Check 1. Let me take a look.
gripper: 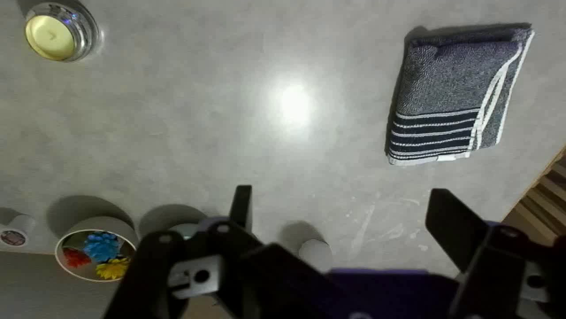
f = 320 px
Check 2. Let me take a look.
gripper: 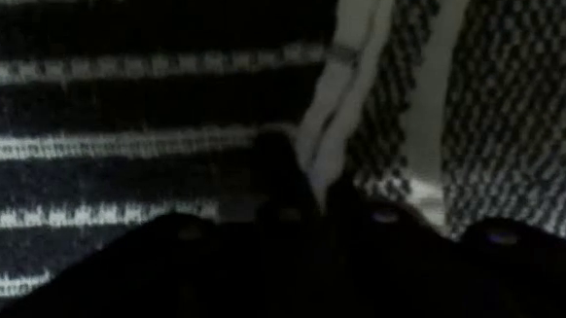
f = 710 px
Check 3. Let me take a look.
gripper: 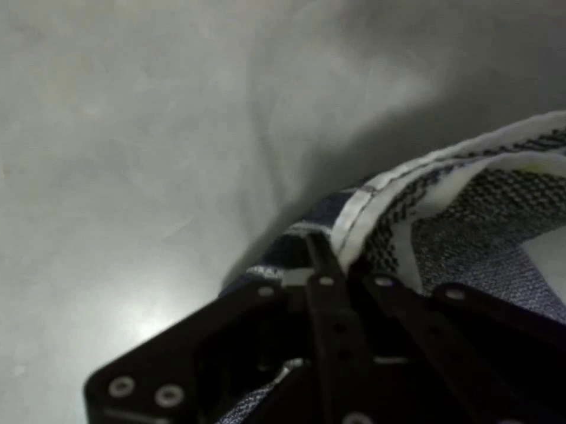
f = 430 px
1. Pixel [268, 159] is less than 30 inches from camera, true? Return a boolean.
True
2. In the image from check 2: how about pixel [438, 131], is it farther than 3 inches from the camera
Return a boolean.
True
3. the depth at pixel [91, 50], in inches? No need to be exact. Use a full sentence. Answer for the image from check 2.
Seen from the camera, pixel [91, 50] lies at a depth of 6 inches.
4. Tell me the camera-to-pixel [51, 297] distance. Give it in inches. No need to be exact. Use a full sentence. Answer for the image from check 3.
Pixel [51, 297] sits 13 inches from the camera.
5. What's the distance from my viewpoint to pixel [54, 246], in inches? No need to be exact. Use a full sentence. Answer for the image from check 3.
In camera coordinates, pixel [54, 246] has a depth of 13 inches.
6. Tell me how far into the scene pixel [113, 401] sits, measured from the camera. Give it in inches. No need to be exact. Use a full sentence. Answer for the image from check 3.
In camera coordinates, pixel [113, 401] has a depth of 3 inches.
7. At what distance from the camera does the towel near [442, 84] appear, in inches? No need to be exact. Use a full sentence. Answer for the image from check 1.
Seen from the camera, the towel near [442, 84] lies at a depth of 22 inches.
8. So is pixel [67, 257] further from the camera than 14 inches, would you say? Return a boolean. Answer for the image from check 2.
False
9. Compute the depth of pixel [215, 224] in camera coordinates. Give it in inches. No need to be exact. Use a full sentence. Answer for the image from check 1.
Pixel [215, 224] sits 5 inches from the camera.
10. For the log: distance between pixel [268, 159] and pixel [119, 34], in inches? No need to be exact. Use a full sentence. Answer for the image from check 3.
Pixel [268, 159] and pixel [119, 34] are 6 inches apart.
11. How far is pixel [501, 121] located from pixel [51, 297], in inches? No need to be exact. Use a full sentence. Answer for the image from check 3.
The straight-line distance between pixel [501, 121] and pixel [51, 297] is 14 inches.
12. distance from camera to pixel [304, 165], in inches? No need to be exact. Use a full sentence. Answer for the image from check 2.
Looking through the camera, pixel [304, 165] is about 6 inches away.
